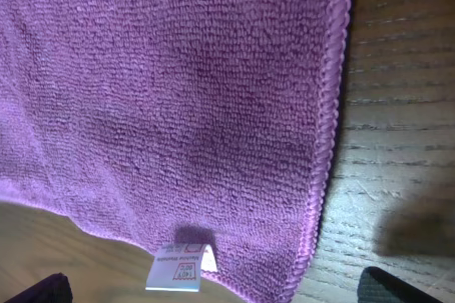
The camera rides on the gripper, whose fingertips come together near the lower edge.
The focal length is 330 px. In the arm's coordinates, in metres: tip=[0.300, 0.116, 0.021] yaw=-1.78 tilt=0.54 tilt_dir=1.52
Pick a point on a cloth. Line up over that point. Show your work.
Cloth: pixel (131, 113)
Spot straight below the gripper: (252, 235)
Error right in the image ~ -0.057 m
Error up in the image ~ 0.035 m
Image right, in the arm's axes = (cos(yaw), sin(yaw)) = (cos(-1.78), sin(-1.78)) = (-0.208, -0.978)
Image up, in the arm's axes = (-sin(yaw), cos(yaw)) = (0.978, -0.208)
Move = error right * image right + error up * image up = -0.057 * (-0.208, -0.978) + 0.035 * (0.978, -0.208) = (0.046, 0.048) m
Target = tip + move = (0.300, 0.116) + (0.046, 0.048) = (0.346, 0.164) m
Distance to move = sqrt(0.046**2 + 0.048**2) = 0.066 m
Lined up before the move (within 0.02 m)? 0.066 >= 0.02, so no
